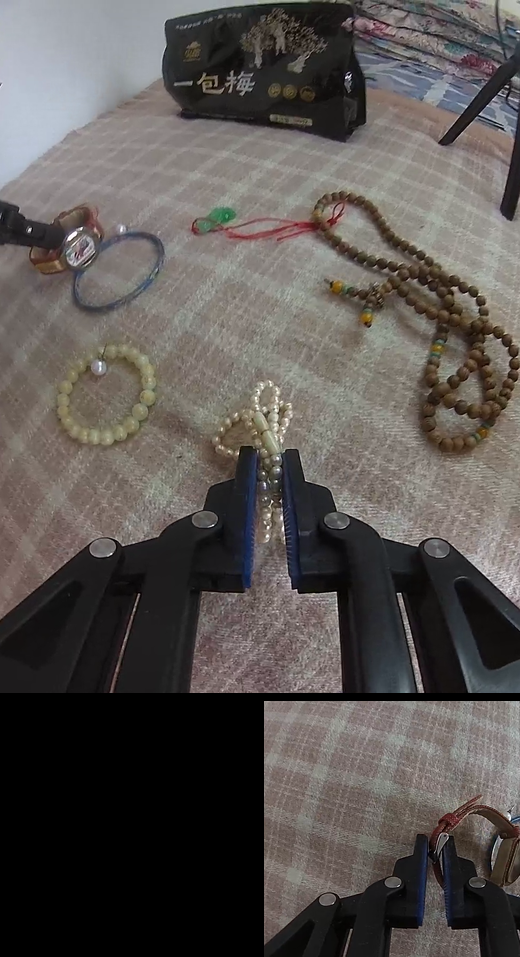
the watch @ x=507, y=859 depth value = 11 cm
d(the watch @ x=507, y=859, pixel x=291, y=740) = 18 cm
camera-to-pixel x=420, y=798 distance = 14 cm
